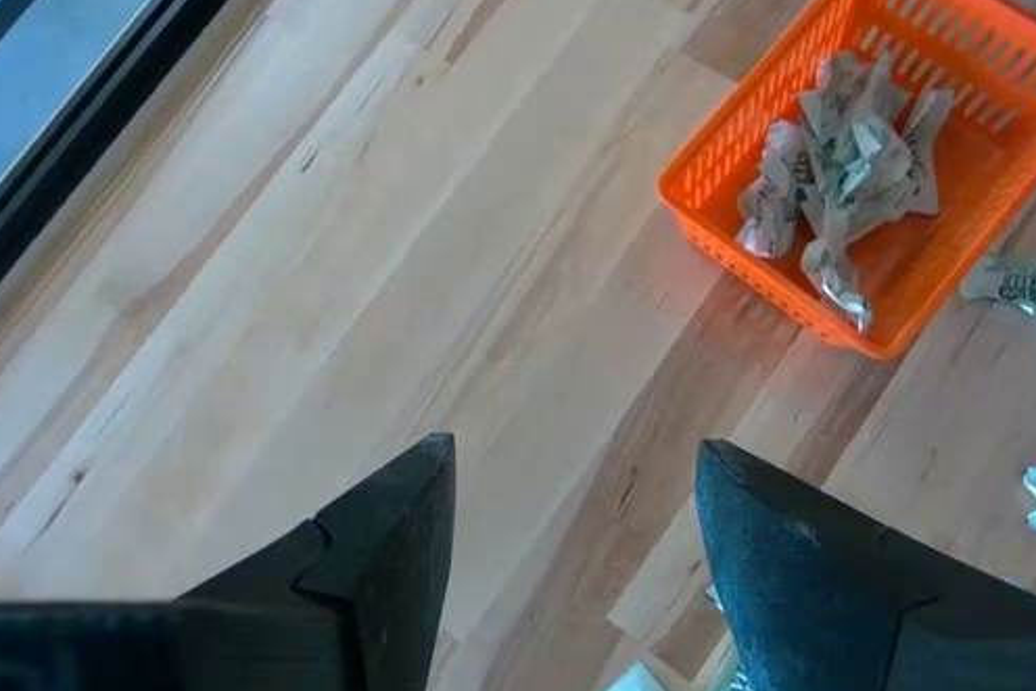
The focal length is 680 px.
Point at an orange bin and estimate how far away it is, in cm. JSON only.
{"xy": [1032, 80], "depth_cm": 28.1}
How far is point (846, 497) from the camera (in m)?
0.294
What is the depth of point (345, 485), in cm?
32.3
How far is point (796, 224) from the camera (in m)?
0.313
